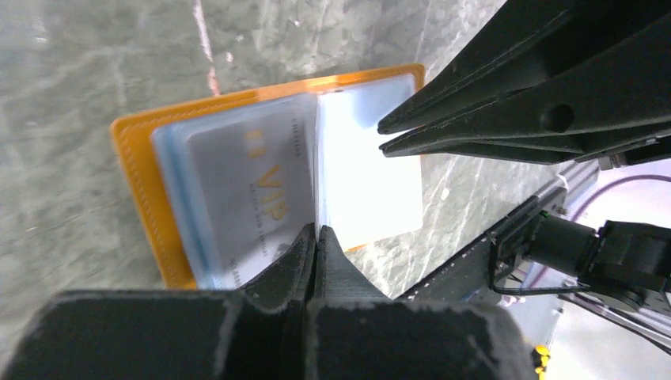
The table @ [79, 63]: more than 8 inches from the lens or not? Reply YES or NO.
NO.
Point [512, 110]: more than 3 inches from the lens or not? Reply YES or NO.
YES.
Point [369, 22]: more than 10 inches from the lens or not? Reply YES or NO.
NO.
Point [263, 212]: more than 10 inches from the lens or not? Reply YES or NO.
NO.
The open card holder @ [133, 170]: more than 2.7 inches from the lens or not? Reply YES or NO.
YES.
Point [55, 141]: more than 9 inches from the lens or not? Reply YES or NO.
NO.
